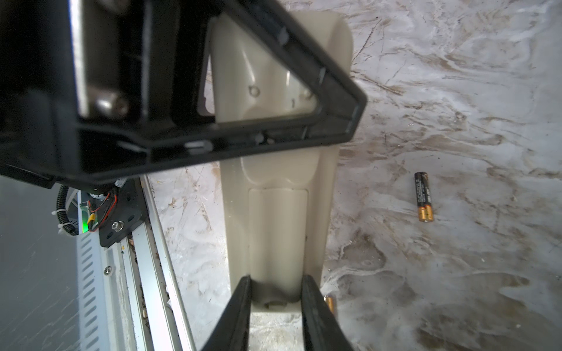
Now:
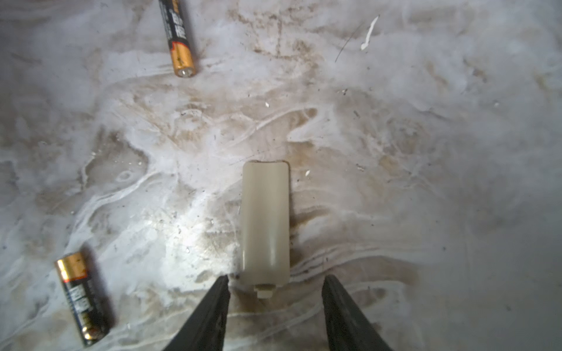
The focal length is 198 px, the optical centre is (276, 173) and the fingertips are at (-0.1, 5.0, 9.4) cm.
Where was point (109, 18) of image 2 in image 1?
[377, 174]
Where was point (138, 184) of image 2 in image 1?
[375, 272]
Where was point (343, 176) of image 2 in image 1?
out of view
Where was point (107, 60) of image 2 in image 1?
[371, 194]
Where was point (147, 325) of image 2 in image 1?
out of view
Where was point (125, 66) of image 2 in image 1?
[381, 201]
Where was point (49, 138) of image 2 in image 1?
[329, 223]
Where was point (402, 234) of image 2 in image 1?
out of view
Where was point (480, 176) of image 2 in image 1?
out of view
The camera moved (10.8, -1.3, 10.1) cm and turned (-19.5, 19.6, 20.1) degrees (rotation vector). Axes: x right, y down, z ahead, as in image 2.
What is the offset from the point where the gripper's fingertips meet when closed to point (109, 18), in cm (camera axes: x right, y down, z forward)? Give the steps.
Match in image 1: (377, 174)
Lens distortion: small
Corrected for the turn = (377, 174) rotated by (19.5, -19.6, -20.1) degrees = (290, 85)
Disparity in x = 290 − 109 = 181 px
Pixels from centre = 290 − 276 = 14 px
Depth = (focal length × move right − pixels from centre × move ahead) ÷ disparity = (198 × 10.8 − 14 × 10.1) ÷ 181 = (2138.4 − 141.4) ÷ 181 = 1997 ÷ 181 = 11.0 cm
Right of the camera ≈ -9.3 cm
Down from the camera ≈ -8.1 cm
Offset = (right, down, depth) − fingertips = (-9.3, -8.1, 11.0) − (-0.1, 5.0, 9.4) = (-9.2, -13.1, 1.6) cm
Between the fingers? no
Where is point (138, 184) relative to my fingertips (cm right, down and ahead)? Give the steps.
Match in image 1: (375, 272)
Lens distortion: small
Corrected for the turn = (375, 272) rotated by (19.5, -19.6, -20.1) degrees = (309, 171)
Disparity in x = 309 − 138 = 171 px
Pixels from centre = 309 − 276 = 33 px
Depth = (focal length × move right − pixels from centre × move ahead) ÷ disparity = (198 × 10.8 − 33 × 10.1) ÷ 171 = (2138.4 − 333.3) ÷ 171 = 1805.1 ÷ 171 = 10.6 cm
Right of the camera = (x − centre x) × depth ÷ focal length = (138 − 276) × 10.6 ÷ 198 = -7.4 cm
Down from the camera = (y − centre y) × depth ÷ focal length = (184 − 173) × 10.6 ÷ 198 = 0.6 cm
Offset = (right, down, depth) − fingertips = (-7.4, 0.6, 10.6) − (-0.1, 5.0, 9.4) = (-7.3, -4.4, 1.2) cm
Between the fingers? no
